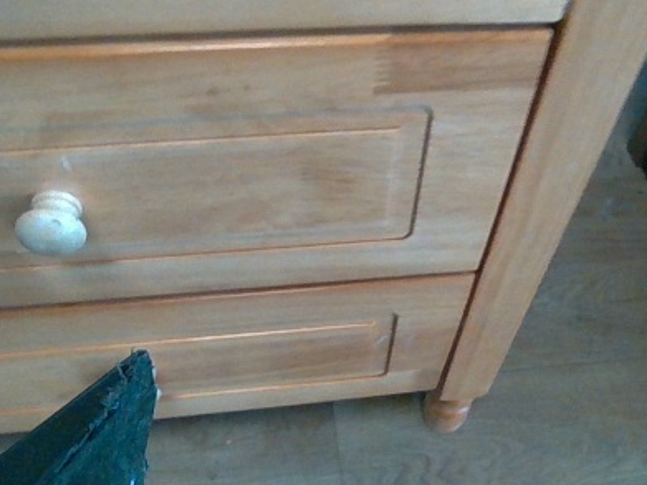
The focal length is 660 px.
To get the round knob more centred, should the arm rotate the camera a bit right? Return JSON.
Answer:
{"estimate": "no"}
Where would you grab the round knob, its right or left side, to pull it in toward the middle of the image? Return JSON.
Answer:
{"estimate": "right"}
